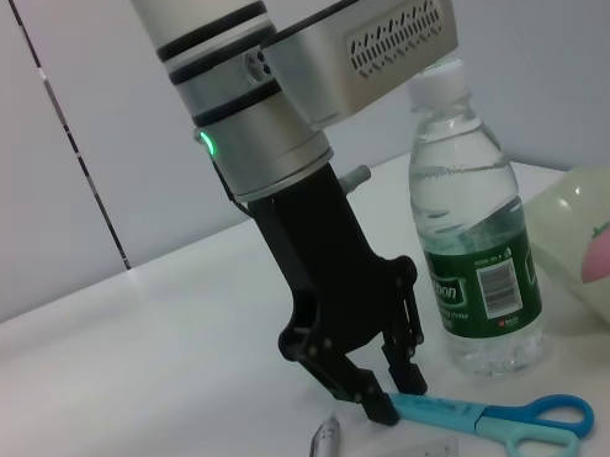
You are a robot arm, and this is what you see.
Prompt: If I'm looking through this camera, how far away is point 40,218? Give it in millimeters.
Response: 792mm

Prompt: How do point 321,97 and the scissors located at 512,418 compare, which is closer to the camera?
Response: point 321,97

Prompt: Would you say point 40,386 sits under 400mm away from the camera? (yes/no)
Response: no

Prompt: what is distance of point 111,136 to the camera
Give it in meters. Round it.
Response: 0.80m

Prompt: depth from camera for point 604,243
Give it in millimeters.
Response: 421mm

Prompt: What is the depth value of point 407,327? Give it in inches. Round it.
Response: 16in

